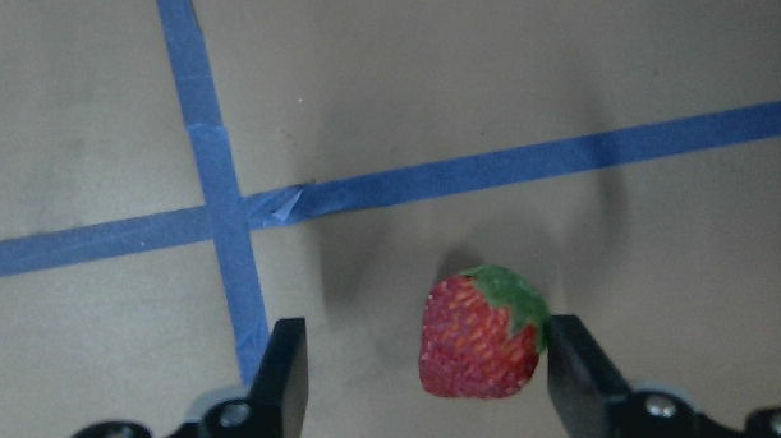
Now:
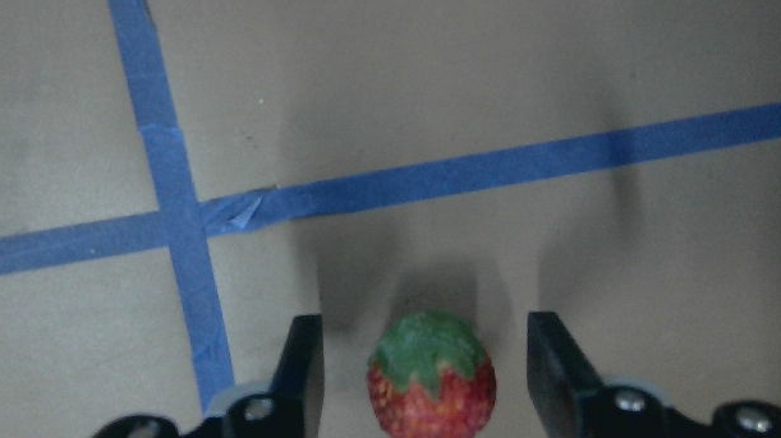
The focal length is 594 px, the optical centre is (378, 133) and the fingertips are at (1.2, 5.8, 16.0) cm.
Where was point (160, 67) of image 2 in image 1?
[206, 69]
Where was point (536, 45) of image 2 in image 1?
[558, 45]
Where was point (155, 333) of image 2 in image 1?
[201, 323]
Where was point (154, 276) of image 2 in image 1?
[200, 267]
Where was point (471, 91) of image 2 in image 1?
[498, 90]
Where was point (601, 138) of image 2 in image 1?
[622, 134]
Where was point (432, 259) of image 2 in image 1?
[460, 251]
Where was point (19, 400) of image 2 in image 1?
[74, 386]
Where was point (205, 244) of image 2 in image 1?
[247, 237]
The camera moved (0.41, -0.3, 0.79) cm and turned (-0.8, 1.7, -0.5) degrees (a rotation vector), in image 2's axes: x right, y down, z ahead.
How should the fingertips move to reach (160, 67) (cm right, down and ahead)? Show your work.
In image 1: (206, 69)
Lens distortion: small
With the camera's turn undone = (206, 69) rotated by (0.8, -1.7, 0.5) degrees = (187, 58)
Parallax in x = 187 - 160 = 27 px
Pixels from centre = 187 - 378 = -191 px
Depth = (focal length * move right - pixels from centre * move ahead) / parallax = (594 * 0.41 - (-191) * 0.79) / 27 = (243.54 - (-150.89)) / 27 = 394.43 / 27 = 14.6 cm
Right of the camera = (x - centre x) * depth / focal length = (160 - 378) * 14.6 / 594 = -5.4 cm
Down from the camera = (y - centre y) * depth / focal length = (67 - 133) * 14.6 / 594 = -1.6 cm
Offset = (right, down, depth) - fingertips = (-5.4, -1.6, 14.6) - (1.2, 5.8, 16.0) = (-6.6, -7.4, -1.4) cm
Between the fingers? no
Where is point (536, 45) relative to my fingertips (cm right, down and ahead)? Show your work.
In image 1: (558, 45)
Lens distortion: small
With the camera's turn undone = (558, 45) rotated by (0.8, -1.7, 0.5) degrees = (540, 39)
Parallax in y = 39 - 45 = -6 px, too small to triangulate
Depth: about 15.6 cm
Right of the camera = (x - centre x) * depth / focal length = (536 - 378) * 15.6 / 594 = 4.1 cm
Down from the camera = (y - centre y) * depth / focal length = (45 - 133) * 15.6 / 594 = -2.3 cm
Offset = (right, down, depth) - fingertips = (4.1, -2.3, 15.6) - (1.2, 5.8, 16.0) = (2.9, -8.1, -0.4) cm
Between the fingers? no
